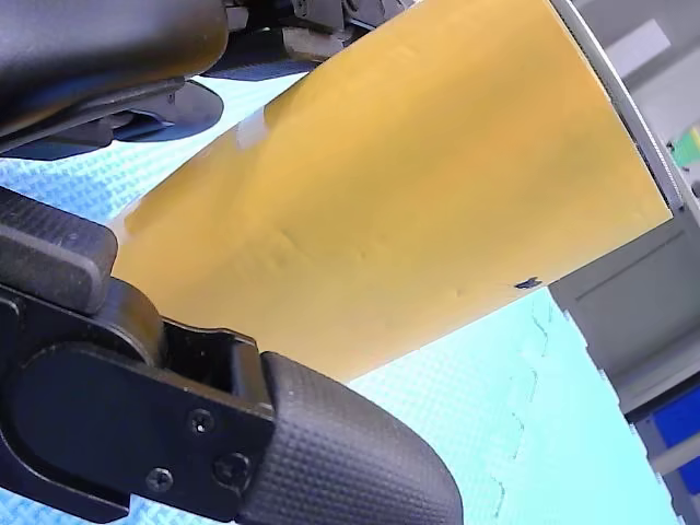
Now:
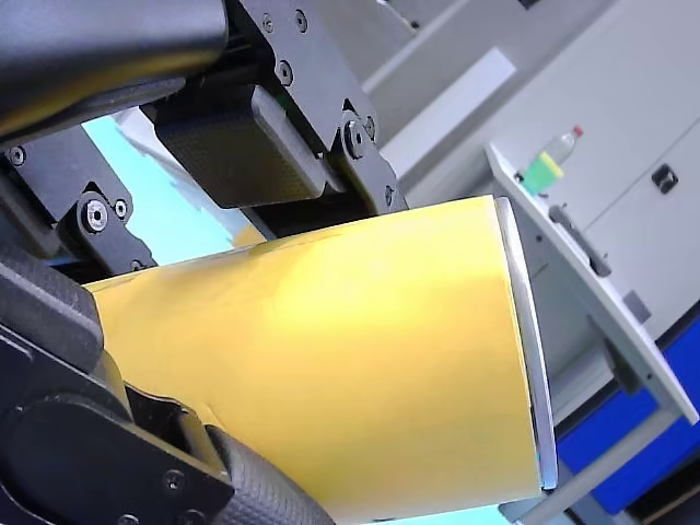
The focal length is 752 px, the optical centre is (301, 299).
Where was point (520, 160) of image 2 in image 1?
[671, 132]
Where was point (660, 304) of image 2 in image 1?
out of view
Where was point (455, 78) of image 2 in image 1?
[619, 40]
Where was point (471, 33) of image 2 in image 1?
out of view
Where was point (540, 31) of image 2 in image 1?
out of view
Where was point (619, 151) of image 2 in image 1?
out of view
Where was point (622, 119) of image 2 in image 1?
out of view
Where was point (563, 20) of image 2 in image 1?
out of view
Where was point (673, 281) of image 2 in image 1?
out of view
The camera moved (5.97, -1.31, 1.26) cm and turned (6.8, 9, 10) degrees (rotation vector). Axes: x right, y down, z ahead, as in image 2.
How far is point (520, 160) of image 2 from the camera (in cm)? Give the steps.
Same point in image 1: (671, 132)
Lens distortion: too large to triangulate
Depth ≈ 211.6 cm
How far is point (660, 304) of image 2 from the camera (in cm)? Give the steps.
Same point in image 1: out of view, so can't triangulate
Depth ≈ 212.9 cm
